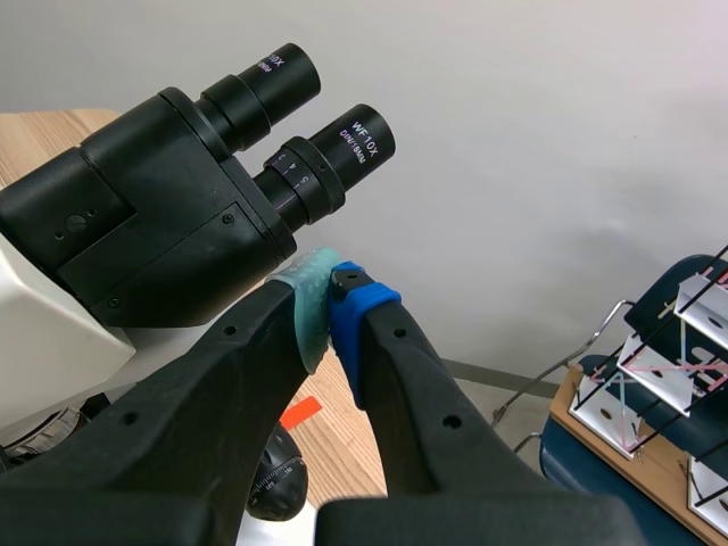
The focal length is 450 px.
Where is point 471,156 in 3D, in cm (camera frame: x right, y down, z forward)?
(23.5, -26.8, 104.6)

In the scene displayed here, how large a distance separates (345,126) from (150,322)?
0.109 metres

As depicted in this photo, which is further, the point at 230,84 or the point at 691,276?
the point at 691,276

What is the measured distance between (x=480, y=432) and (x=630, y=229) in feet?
4.088

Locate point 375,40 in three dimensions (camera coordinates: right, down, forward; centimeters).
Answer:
(0.9, -46.8, 89.9)

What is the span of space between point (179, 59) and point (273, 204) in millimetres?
955

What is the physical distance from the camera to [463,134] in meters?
1.013

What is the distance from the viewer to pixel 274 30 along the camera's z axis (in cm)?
89.6

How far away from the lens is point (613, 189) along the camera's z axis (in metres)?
1.060

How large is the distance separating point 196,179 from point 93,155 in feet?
0.107

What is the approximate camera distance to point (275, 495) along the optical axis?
0.928 feet

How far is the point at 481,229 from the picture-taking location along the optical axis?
1.182 metres

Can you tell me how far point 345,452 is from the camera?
469mm

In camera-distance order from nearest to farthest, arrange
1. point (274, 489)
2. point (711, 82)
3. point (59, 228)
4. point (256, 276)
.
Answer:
point (59, 228)
point (256, 276)
point (274, 489)
point (711, 82)

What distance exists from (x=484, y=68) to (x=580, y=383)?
761 millimetres

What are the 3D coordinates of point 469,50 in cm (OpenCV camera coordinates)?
(19.8, -44.6, 89.6)

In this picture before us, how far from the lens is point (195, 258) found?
0.160 m

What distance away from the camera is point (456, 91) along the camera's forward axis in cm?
95.2

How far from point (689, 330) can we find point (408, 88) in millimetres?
783

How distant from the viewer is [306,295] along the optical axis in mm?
114

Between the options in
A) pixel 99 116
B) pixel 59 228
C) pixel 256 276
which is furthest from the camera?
pixel 99 116

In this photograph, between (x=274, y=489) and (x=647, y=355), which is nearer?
(x=274, y=489)

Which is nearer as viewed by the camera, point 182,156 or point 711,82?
point 182,156
